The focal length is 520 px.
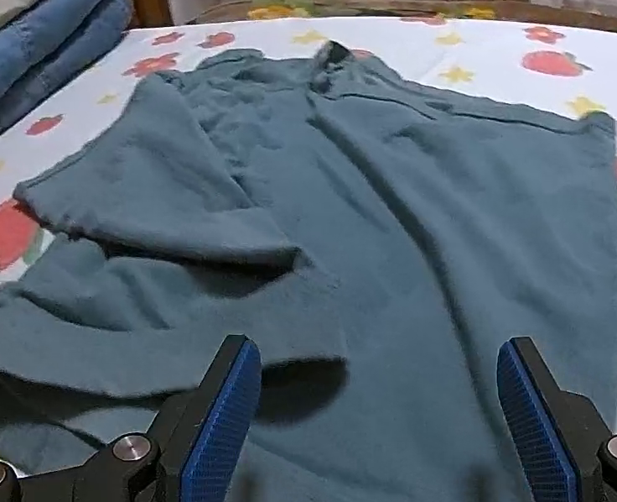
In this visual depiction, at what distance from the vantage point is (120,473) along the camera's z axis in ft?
0.25

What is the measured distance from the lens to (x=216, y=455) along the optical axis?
0.09 meters

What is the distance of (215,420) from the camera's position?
95 millimetres

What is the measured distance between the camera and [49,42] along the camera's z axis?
0.45m

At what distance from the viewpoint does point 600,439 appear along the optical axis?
0.08m

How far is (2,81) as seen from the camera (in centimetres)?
40.2

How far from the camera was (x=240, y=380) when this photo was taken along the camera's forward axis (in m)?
0.11

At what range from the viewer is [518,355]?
10.7 cm

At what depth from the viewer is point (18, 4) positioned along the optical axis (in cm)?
41.8
